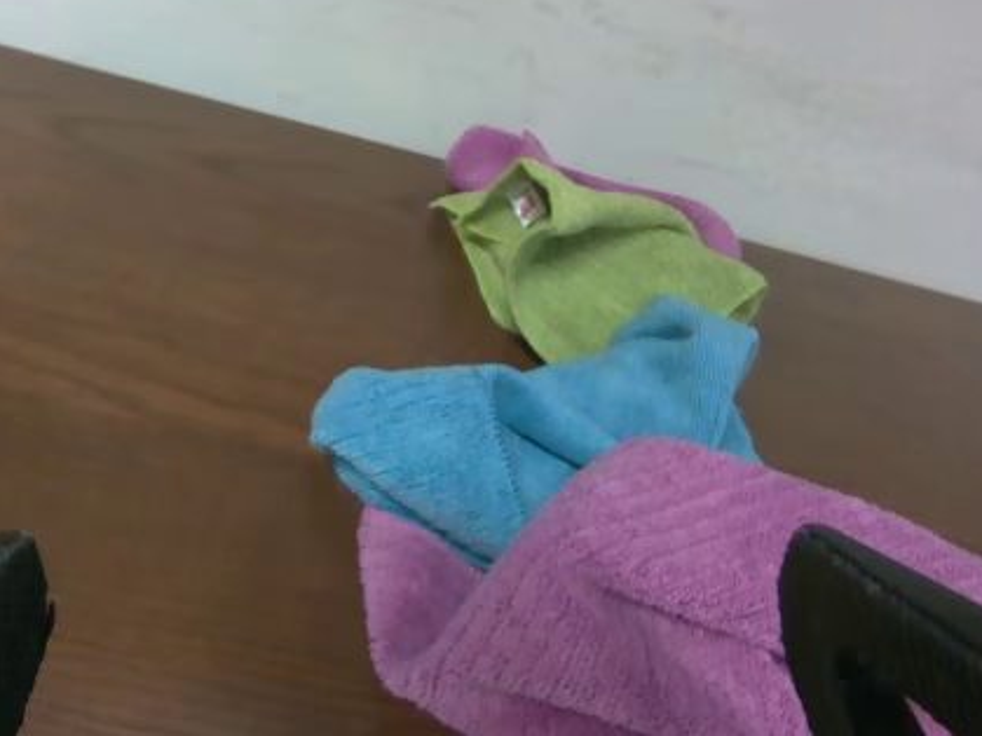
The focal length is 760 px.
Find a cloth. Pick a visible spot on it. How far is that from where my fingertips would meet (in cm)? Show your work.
Where the fingertips would meet: at (399, 590), depth: about 9.5 cm
Cloth: at (458, 441), depth: about 28.5 cm
Ahead = object depth - fingertip depth = 28.5 - 9.5 = 19.0 cm
Right of the fingertips: about 2.2 cm
Down from the fingertips: about 1.4 cm
Distance = sqrt(ahead^2 + right^2 + down^2) = sqrt(19.0^2 + 2.2^2 + 1.4^2) = 19.2 cm
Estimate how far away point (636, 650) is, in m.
0.231
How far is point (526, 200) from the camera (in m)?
0.458
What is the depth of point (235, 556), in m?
0.281
